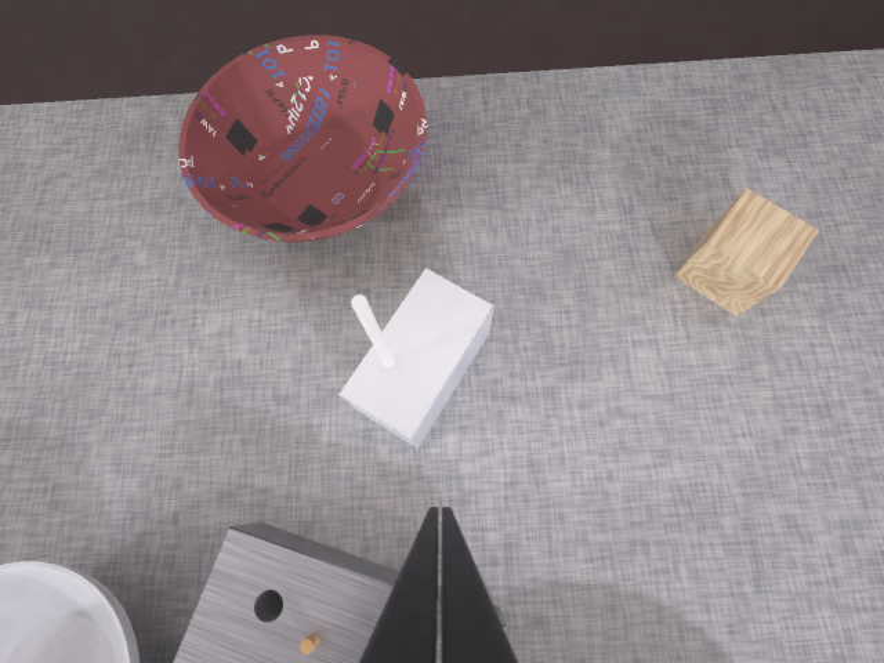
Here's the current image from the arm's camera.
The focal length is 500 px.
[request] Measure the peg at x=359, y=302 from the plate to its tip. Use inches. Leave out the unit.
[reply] 2.4
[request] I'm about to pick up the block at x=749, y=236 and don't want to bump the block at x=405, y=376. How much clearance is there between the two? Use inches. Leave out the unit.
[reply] 3.7
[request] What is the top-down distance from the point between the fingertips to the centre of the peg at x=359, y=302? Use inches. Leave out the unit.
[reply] 2.3
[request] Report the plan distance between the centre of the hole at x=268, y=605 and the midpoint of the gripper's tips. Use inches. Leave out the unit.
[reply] 2.7
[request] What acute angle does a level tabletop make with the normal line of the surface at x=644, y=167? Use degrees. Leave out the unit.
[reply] 90
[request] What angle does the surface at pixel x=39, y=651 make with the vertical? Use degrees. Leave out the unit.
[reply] 90
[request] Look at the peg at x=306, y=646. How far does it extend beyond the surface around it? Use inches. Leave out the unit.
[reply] 0.3
